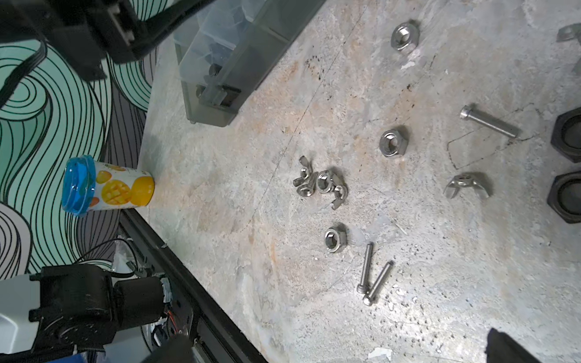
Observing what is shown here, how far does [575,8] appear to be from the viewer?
0.469ft

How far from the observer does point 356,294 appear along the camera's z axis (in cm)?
23.5

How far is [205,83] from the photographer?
1.229ft

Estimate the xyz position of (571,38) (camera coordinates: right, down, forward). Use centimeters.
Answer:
(15.2, -7.2, 14.2)

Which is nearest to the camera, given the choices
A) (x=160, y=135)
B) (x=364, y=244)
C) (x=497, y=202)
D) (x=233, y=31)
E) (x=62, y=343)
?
(x=497, y=202)

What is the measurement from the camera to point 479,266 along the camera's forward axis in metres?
0.169

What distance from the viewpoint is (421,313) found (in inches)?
7.61

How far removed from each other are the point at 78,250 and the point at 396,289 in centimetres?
73.6

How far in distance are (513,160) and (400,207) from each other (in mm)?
78

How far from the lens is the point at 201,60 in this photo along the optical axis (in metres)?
0.381

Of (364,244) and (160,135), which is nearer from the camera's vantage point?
(364,244)

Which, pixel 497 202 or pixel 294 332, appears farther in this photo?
pixel 294 332

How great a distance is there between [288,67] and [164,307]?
36.6 cm

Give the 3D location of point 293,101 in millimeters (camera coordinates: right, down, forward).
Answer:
(5, -80, 318)

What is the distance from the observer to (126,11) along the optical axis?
217 millimetres

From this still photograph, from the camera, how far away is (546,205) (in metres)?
0.147

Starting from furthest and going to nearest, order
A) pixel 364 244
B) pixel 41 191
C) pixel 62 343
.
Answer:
pixel 41 191 → pixel 62 343 → pixel 364 244

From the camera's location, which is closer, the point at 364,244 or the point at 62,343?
the point at 364,244

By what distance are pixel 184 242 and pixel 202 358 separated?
0.515ft

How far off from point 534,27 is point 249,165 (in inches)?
11.47

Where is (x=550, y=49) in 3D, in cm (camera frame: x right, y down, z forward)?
(14.8, -7.0, 15.0)

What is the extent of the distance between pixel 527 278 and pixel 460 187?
0.197ft

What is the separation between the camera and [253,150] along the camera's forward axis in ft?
1.196
